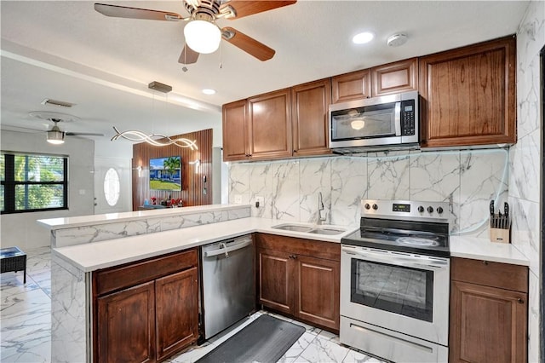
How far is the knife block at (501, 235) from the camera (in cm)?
203.3
